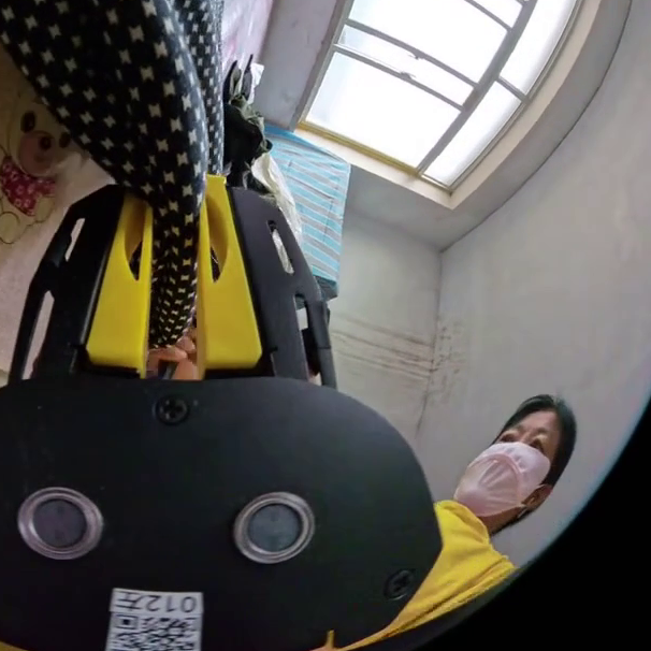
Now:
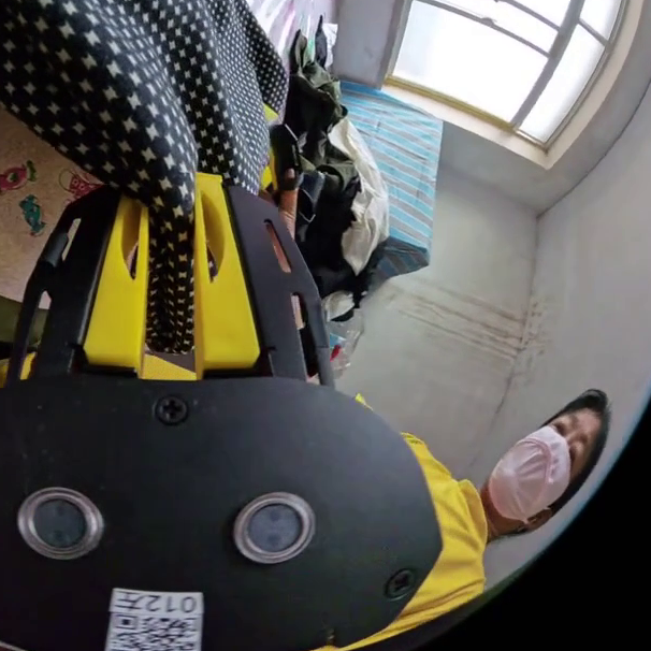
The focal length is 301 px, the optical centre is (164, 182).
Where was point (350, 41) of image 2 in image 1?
[269, 84]
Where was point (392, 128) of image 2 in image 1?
[302, 168]
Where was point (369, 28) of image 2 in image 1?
[289, 74]
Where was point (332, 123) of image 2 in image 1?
[255, 155]
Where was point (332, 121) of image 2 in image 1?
[256, 154]
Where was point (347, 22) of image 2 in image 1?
[269, 66]
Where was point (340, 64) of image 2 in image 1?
[257, 105]
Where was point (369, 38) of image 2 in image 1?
[288, 83]
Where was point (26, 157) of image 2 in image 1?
out of view
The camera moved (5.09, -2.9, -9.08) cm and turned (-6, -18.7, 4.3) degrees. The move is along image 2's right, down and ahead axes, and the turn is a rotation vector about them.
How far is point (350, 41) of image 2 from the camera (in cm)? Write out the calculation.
Same point in image 1: (269, 84)
Lens distortion: too large to triangulate
Depth by eye: about 200.1 cm
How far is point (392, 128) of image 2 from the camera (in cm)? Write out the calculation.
Same point in image 1: (302, 168)
Lens distortion: too large to triangulate
Depth by eye: about 195.5 cm
